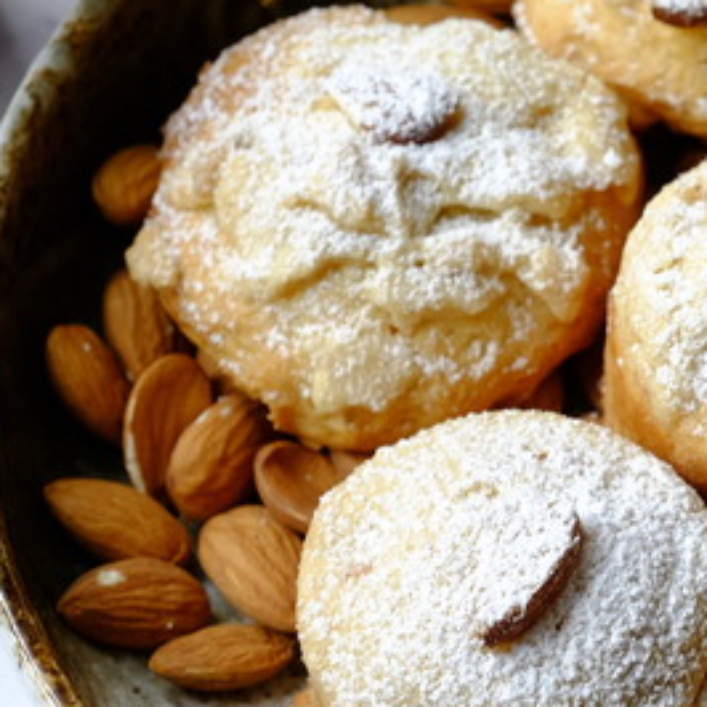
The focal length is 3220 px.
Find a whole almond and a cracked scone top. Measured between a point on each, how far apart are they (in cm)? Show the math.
Whole almond: pixel (134, 604), depth ≈ 47.8 cm
Cracked scone top: pixel (389, 221), depth ≈ 47.9 cm
Difference in the image plane ≈ 6.8 cm
Depth difference = 47.9 - 47.8 = 0.1 cm
Total distance = √(difference in the image plane² + depth difference²) = √(6.8² + 0.1²) = 6.8 cm
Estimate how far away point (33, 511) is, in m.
0.486
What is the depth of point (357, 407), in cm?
48.2
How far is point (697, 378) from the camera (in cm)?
46.6
